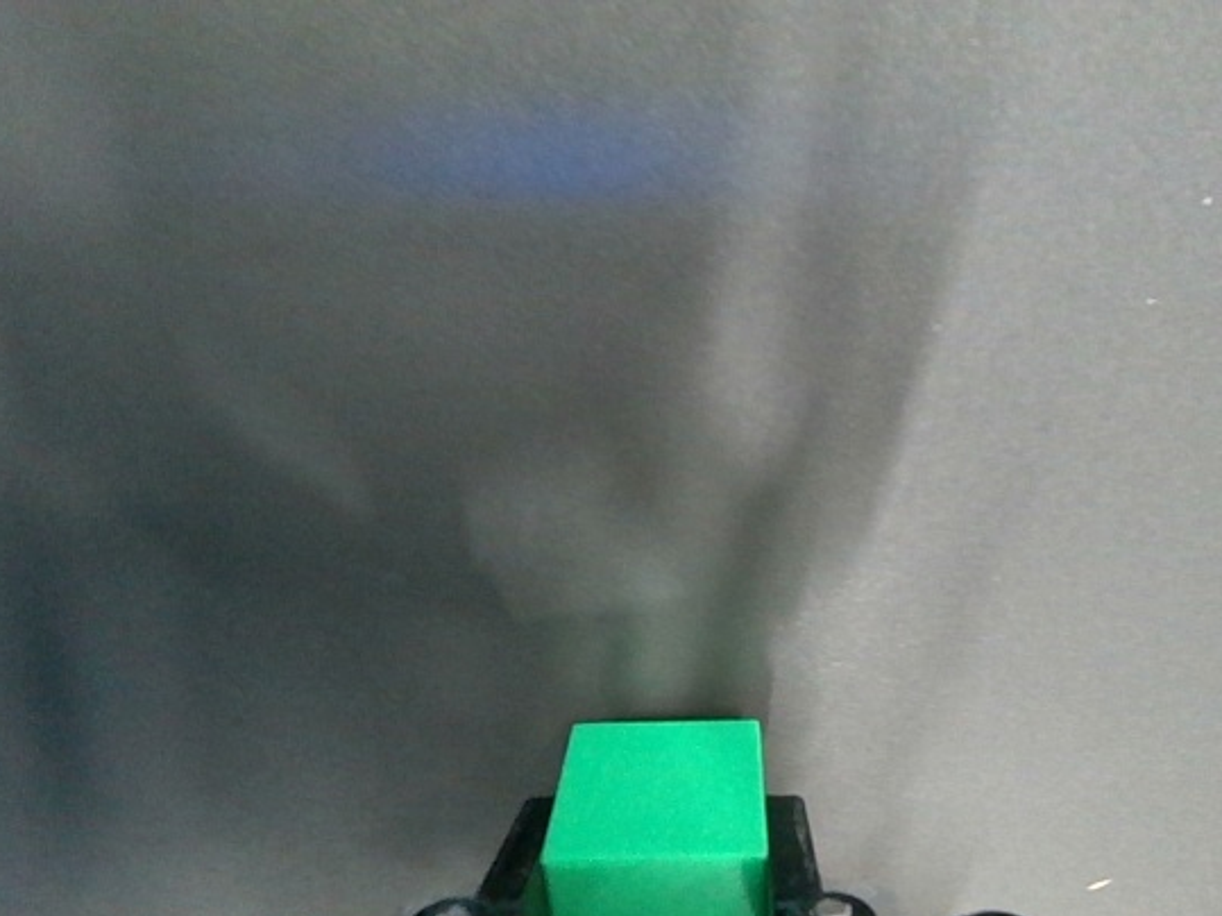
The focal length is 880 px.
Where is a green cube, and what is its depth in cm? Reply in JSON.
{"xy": [656, 851], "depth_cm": 12.9}
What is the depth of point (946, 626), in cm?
16.2
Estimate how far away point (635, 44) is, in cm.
11.4
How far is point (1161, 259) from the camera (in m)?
0.132
